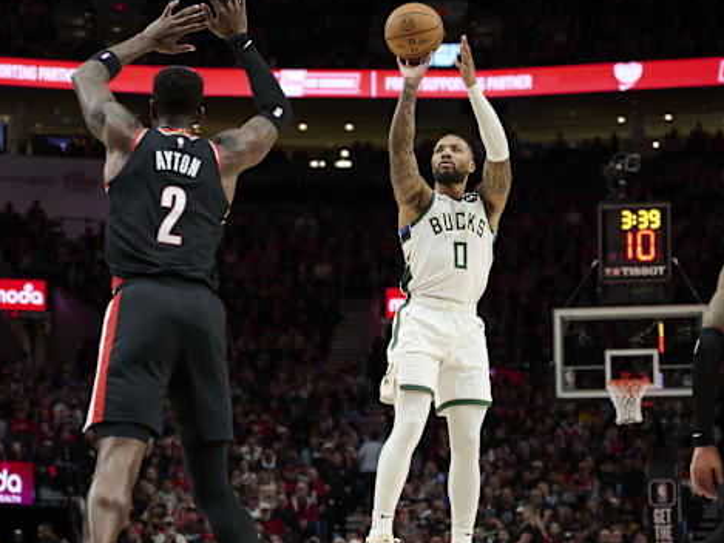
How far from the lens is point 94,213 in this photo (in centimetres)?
4197

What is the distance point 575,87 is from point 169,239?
34.5 metres

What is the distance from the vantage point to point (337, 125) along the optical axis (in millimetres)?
47663

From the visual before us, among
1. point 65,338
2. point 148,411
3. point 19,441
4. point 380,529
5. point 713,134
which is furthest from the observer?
point 713,134

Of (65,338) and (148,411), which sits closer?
(148,411)

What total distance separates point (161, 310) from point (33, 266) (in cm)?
3207

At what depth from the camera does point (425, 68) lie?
9.29 metres

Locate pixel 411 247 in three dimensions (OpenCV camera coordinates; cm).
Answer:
(32, -16, 943)

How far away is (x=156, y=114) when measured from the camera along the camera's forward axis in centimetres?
708

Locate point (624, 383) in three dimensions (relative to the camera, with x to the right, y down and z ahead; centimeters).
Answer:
(376, 161, 2072)

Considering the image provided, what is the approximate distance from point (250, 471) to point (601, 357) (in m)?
7.65

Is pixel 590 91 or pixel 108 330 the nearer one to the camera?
pixel 108 330

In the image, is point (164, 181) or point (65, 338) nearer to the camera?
point (164, 181)

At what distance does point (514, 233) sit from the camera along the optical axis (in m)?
38.2

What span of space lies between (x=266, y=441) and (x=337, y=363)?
353 inches

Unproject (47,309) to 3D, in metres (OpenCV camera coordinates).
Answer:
(-8.29, 1.00, 37.34)

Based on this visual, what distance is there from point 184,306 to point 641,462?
1984cm

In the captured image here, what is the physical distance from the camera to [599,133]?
48104mm

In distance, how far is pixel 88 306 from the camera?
37883 mm

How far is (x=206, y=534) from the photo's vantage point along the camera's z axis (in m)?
23.4

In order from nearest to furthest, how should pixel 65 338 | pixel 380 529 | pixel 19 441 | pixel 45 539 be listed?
pixel 380 529 → pixel 45 539 → pixel 19 441 → pixel 65 338

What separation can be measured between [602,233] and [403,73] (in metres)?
12.8

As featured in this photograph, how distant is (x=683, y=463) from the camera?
28087mm
